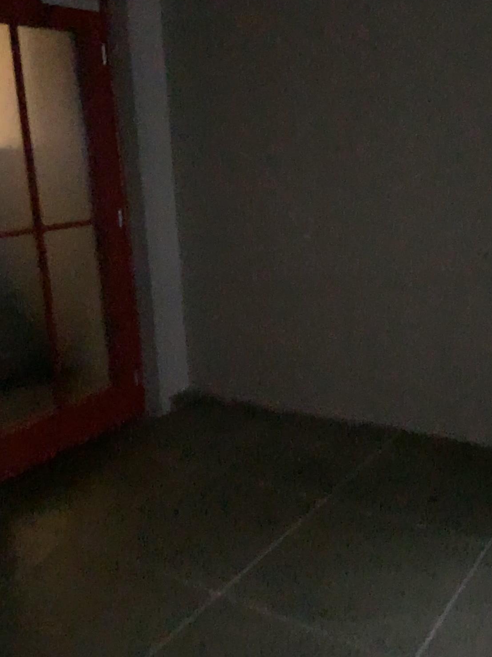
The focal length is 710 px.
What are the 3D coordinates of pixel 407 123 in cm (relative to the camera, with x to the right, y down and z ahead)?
(70, -89, 311)

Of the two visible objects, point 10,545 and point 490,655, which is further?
point 10,545

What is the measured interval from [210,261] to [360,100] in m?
1.20

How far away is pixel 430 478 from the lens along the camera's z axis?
3.07 meters

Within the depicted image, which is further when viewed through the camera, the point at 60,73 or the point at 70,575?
the point at 60,73

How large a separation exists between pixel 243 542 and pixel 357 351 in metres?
1.23

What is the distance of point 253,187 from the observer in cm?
365

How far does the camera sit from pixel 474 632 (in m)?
2.08

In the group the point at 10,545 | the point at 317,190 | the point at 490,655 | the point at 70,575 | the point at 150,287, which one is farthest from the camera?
the point at 150,287

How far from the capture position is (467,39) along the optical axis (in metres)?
2.89

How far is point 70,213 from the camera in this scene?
3.85 m

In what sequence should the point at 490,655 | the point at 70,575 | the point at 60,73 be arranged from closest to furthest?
the point at 490,655 → the point at 70,575 → the point at 60,73

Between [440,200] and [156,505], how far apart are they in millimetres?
1788

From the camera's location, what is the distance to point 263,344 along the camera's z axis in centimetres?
384

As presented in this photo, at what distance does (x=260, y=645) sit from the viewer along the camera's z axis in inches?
82.2

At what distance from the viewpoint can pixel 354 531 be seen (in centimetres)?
268

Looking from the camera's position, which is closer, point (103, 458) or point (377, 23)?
point (377, 23)

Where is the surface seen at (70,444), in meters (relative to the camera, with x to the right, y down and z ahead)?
(-0.88, 0.58, 3.58)

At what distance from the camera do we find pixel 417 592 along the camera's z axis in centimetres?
229

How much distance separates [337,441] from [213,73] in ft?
6.38

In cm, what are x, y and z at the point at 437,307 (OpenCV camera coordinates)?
(87, -9, 323)

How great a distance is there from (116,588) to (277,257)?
186cm

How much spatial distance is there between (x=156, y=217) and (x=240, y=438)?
1.30 meters
